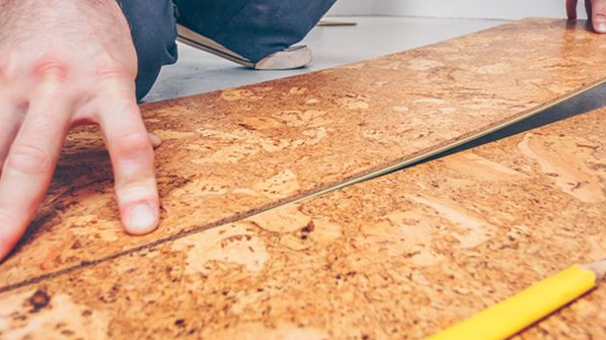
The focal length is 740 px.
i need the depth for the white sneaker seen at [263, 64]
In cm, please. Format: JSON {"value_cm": 117.6}
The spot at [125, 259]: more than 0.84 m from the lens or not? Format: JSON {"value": false}
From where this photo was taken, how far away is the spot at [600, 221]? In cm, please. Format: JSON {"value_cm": 60.2}
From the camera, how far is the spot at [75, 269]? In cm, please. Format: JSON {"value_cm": 56.7}
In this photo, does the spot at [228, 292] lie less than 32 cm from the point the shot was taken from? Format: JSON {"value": false}
